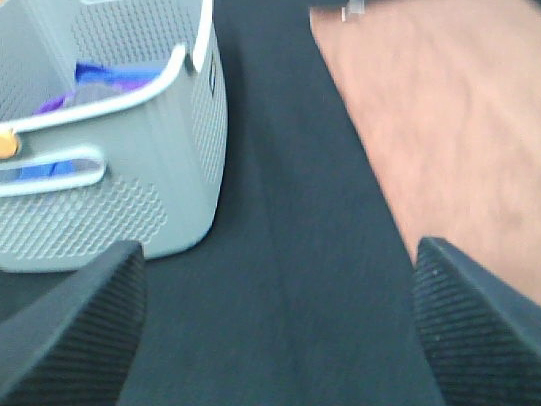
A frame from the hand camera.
Prompt: what's the forward distance to the basket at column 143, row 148 from the fingertips along the tool axis
Give it in millimetres.
Response: 244 mm

Prompt: In order to align with the basket, should the arm translate left or right?
Response: Left

